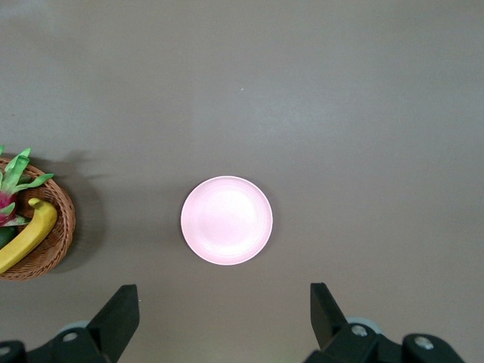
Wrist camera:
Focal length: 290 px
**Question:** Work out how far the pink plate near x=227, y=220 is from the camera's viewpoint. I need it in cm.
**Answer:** 64.6 centimetres

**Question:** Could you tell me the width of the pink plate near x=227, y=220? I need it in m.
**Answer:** 0.198 metres

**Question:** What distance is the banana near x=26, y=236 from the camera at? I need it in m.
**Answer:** 0.584 metres

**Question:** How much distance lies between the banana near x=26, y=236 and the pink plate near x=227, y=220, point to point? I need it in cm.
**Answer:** 40.7 centimetres

